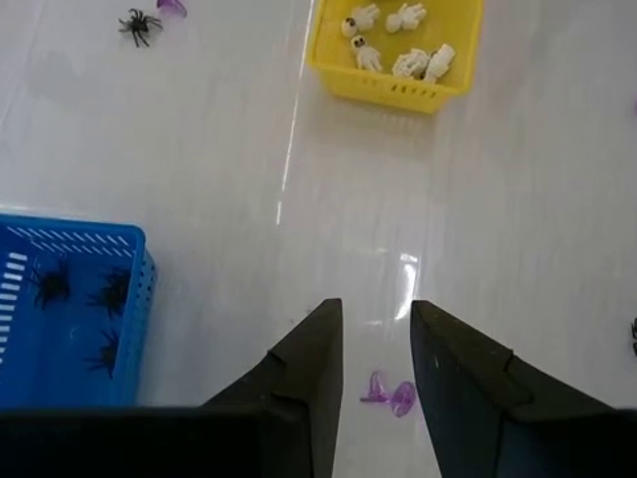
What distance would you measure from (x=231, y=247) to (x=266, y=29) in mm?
182

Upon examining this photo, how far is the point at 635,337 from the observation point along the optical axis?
0.298m

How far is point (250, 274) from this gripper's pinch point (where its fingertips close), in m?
0.214

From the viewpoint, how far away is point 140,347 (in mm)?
288

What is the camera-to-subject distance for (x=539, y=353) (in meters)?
0.297

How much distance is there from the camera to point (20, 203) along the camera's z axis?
1.073ft

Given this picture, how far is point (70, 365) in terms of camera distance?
0.298 metres

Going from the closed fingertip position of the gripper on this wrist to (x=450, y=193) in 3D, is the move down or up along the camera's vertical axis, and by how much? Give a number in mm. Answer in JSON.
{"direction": "up", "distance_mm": 55}

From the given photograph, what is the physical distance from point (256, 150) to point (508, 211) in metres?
0.198

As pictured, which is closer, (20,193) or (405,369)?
(405,369)

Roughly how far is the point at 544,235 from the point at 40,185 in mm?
380

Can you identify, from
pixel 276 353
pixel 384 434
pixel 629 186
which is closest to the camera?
pixel 276 353

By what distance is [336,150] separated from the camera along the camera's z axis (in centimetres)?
33.1

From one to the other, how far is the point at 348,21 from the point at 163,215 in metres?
0.207

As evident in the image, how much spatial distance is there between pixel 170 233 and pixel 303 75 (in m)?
0.161

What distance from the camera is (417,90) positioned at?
292mm

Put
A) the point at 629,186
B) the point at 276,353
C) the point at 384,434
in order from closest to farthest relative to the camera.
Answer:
the point at 276,353, the point at 384,434, the point at 629,186

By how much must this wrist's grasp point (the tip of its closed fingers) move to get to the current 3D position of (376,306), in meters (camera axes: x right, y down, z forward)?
(0.026, 0.028, 0.198)

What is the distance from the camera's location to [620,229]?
0.315 meters

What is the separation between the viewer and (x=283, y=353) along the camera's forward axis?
75 millimetres

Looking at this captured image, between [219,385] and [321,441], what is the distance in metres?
0.248

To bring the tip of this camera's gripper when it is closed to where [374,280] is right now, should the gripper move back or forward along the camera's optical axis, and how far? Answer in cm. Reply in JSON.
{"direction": "forward", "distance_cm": 20.2}

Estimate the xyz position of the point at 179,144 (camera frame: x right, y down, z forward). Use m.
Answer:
(-0.106, -0.073, 0.334)

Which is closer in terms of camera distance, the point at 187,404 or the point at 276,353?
the point at 276,353

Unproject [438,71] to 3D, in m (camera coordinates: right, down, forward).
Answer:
(0.091, -0.127, 0.321)

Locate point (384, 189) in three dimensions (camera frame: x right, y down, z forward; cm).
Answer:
(5.0, -3.8, 32.4)

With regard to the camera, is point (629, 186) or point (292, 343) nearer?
point (292, 343)
